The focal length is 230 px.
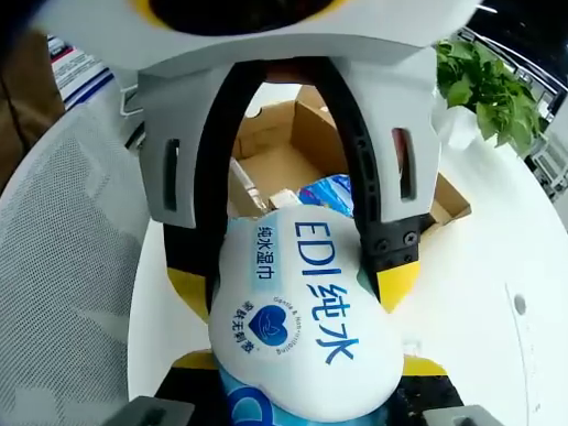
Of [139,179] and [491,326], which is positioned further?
[139,179]

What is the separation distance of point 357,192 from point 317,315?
1.84 inches

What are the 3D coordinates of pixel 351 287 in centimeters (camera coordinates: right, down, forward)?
(2.8, 3.1, 8.9)

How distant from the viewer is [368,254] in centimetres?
8.7

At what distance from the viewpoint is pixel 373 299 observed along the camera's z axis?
8.6cm

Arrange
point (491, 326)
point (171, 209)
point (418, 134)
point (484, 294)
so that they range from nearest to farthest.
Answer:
1. point (418, 134)
2. point (171, 209)
3. point (491, 326)
4. point (484, 294)

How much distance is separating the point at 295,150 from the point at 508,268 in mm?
451

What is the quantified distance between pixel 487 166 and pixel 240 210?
0.659 m

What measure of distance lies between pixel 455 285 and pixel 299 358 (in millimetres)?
302

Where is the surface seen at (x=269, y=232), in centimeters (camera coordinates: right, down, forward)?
(-0.7, 0.9, 11.1)

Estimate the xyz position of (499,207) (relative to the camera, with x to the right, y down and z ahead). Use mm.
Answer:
(483, -35, 363)

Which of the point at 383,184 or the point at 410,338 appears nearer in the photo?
the point at 383,184

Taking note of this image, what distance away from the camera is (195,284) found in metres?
0.095

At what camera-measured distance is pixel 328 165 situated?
34.7cm

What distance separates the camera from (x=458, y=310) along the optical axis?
0.226 m

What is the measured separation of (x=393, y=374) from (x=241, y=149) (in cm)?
36.2

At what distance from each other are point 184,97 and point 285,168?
0.313 m

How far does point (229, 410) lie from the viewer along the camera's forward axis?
0.058 metres

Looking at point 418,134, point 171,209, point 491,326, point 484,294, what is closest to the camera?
point 418,134

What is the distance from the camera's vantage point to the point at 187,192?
7.7cm

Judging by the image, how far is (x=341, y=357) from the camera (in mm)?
66

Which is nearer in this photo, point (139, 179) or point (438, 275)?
point (438, 275)

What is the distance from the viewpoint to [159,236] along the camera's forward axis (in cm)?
29.1
